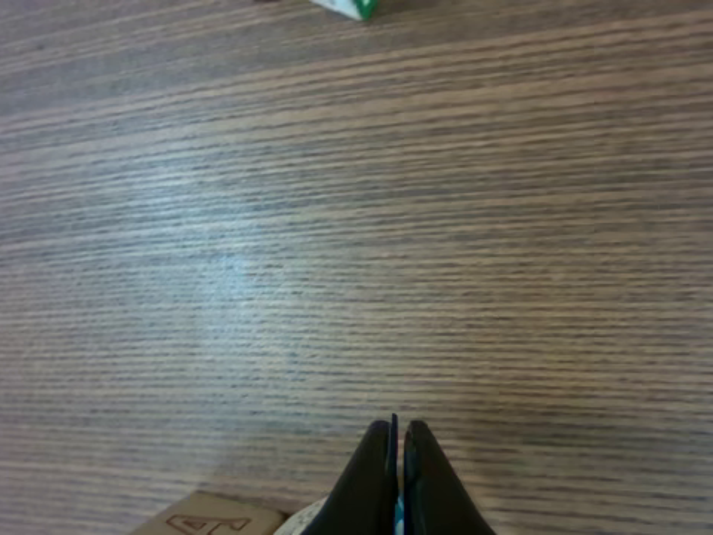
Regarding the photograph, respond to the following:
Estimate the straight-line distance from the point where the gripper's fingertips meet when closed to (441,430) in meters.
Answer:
0.029

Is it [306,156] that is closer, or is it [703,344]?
[703,344]

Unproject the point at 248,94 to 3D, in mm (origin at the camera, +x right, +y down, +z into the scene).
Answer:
(-30, -50, 141)

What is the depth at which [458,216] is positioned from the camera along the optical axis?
0.394 feet

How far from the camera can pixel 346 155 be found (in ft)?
0.428

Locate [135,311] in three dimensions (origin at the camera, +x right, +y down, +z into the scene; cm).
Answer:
(-6.6, 1.3, 15.0)

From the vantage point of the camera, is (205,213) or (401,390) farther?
(205,213)

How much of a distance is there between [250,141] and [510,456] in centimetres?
10.9

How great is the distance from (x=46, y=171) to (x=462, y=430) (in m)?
0.151

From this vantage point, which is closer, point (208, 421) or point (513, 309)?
point (513, 309)

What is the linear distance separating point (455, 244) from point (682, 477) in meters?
0.074

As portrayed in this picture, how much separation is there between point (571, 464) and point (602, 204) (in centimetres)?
6.2

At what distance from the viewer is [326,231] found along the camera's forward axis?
13.1 centimetres

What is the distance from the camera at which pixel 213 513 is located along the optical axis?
5.07 inches

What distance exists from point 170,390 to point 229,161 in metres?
0.069

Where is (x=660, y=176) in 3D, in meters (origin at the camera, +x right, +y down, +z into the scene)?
(0.070, -0.021, 0.105)

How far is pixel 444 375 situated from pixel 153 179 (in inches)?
4.06

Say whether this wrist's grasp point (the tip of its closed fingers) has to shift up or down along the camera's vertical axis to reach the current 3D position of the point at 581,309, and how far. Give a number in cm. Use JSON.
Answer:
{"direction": "up", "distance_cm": 2.5}

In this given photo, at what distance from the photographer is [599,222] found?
10.9 cm

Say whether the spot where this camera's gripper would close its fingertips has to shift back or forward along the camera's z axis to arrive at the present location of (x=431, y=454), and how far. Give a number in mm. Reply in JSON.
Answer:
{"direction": "back", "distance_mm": 19}

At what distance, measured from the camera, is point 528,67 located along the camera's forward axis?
0.116m

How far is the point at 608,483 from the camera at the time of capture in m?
0.107

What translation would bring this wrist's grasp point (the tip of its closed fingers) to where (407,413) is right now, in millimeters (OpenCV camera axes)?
(5, 3, 28)

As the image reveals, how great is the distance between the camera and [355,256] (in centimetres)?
12.8

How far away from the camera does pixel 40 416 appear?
160 mm
